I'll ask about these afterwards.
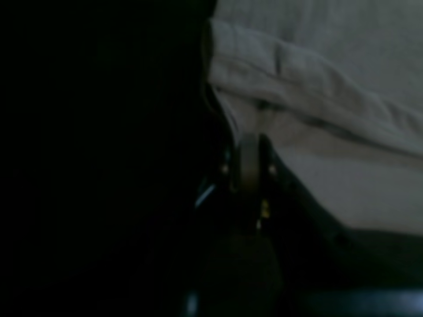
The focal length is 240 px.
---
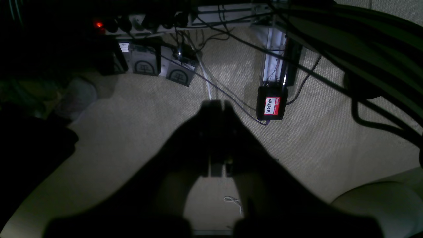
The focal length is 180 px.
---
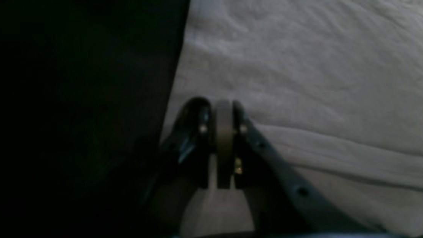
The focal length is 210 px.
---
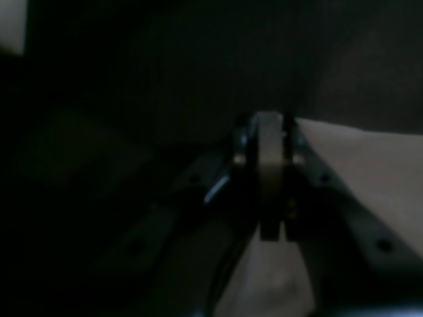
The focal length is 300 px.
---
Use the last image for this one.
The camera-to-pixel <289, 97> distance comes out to 18.8 centimetres.
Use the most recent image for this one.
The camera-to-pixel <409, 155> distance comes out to 18.5 centimetres.
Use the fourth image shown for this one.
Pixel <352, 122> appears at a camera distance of 18.7 centimetres.
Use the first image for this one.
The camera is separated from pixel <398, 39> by 15.4 centimetres.
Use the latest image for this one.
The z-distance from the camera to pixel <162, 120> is 19.1 centimetres.
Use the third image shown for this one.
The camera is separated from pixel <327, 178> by 17.3 centimetres.
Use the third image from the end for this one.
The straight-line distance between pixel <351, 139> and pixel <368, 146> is 6.0 centimetres.
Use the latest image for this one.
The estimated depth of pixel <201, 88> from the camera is 19.0 centimetres.
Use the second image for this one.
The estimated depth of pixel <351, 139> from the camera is 51.5 centimetres.
